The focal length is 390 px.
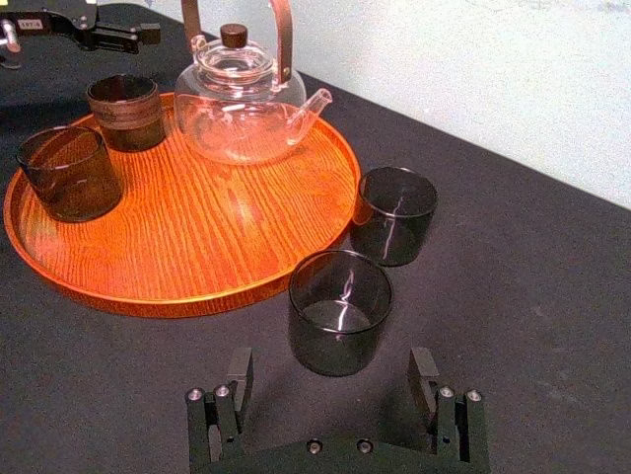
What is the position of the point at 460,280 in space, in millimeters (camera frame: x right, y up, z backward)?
(118, -31, -319)

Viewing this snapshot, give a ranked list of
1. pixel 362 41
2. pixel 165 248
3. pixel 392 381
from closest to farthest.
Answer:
1. pixel 392 381
2. pixel 165 248
3. pixel 362 41

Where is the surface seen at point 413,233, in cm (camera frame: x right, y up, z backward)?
(7.5, 0.7, -30.3)

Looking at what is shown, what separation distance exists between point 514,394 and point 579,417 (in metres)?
0.040

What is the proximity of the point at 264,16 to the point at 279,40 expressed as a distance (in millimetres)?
322

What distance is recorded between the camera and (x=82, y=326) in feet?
0.899

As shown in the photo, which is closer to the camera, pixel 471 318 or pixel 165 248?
pixel 471 318

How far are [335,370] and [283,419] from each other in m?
0.043

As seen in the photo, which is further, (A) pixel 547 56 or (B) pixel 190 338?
(A) pixel 547 56

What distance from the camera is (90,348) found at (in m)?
0.263

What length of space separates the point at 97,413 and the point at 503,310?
291 mm

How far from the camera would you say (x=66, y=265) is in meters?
0.306

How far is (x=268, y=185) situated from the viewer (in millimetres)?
393

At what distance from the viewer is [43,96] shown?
50.5 centimetres

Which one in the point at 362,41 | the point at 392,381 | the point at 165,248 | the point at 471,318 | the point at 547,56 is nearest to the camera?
the point at 392,381

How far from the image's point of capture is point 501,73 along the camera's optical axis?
1.399 feet

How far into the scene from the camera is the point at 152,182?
15.31 inches

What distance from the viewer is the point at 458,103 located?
47.5 centimetres

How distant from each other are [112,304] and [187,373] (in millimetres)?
75

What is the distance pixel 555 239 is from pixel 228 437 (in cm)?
34.4

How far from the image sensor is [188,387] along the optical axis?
247mm

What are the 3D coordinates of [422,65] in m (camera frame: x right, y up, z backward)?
(0.130, 0.220, -0.479)

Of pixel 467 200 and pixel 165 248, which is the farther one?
pixel 467 200
